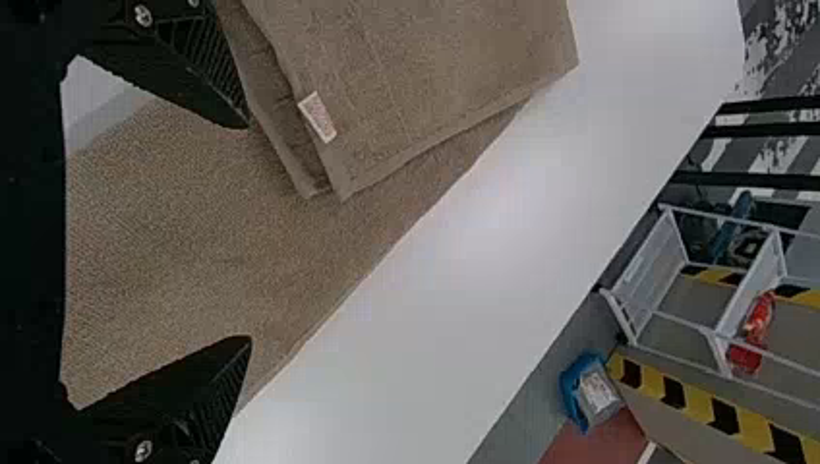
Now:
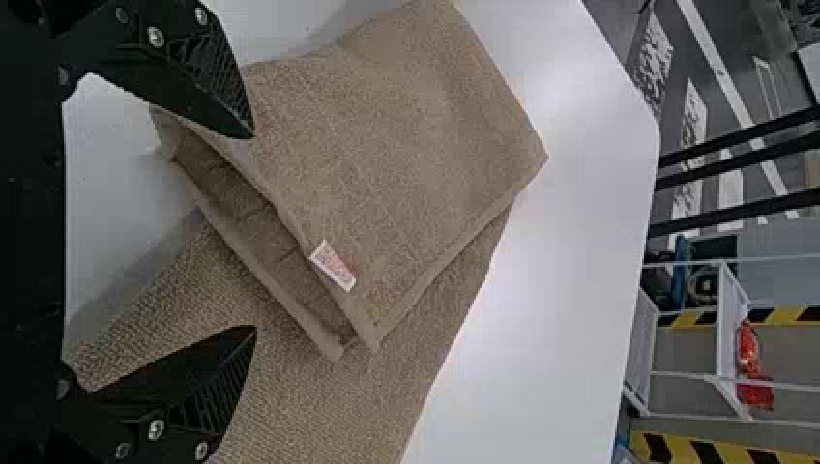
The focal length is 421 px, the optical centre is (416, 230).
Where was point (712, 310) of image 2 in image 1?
[742, 272]
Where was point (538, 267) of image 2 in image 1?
[533, 173]
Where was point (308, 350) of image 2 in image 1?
[288, 186]
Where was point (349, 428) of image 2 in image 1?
[311, 254]
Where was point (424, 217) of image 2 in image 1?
[423, 95]
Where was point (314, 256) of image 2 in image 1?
[302, 103]
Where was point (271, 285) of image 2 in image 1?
[264, 121]
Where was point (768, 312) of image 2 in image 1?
[799, 290]
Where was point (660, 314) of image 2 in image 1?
[688, 262]
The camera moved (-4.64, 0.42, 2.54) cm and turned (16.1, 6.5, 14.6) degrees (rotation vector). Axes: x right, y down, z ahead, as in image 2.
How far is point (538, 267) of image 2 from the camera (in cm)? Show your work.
In image 1: (533, 173)
Lens distortion: small
Without the rotation = (533, 173) rotated by (-16.1, -6.5, -14.6) degrees = (480, 270)
Disparity in x = 480 - 538 = -58 px
Pixels from centre = 480 - 416 = 64 px
Depth = (focal length × move right - pixels from centre × move ahead) / disparity = (421 × (-4.64) - 64 × 2.54) / (-58) = (-1953.44 - 162.56) / (-58) = -2116 / (-58) = 36.5 cm
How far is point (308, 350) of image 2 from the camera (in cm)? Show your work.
In image 1: (288, 186)
Lens distortion: small
Without the rotation = (288, 186) rotated by (-16.1, -6.5, -14.6) degrees = (239, 347)
Disparity in x = 239 - 308 = -69 px
Pixels from centre = 239 - 416 = -177 px
Depth = (focal length × move right - pixels from centre × move ahead) / disparity = (421 × (-4.64) - (-177) × 2.54) / (-69) = (-1953.44 - (-449.58)) / (-69) = -1503.86 / (-69) = 21.8 cm
